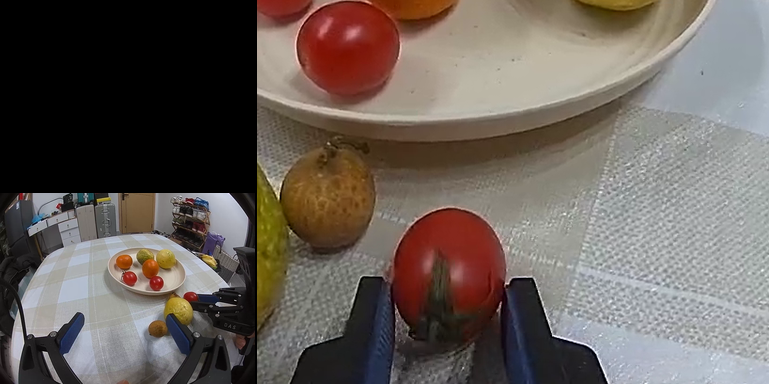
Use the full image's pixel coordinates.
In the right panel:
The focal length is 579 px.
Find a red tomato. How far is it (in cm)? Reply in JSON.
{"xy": [448, 275], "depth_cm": 11.8}
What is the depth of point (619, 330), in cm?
13.1
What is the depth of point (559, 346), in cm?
9.4
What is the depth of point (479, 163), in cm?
16.7
